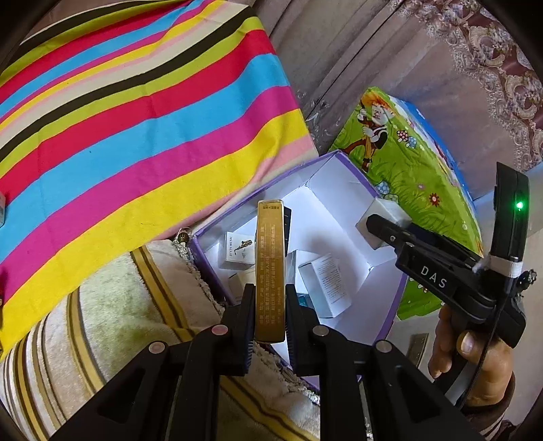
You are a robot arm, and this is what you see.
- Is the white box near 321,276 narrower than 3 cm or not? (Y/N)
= N
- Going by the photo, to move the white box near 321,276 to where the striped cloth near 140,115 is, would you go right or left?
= left
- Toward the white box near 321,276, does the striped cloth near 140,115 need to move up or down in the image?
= down
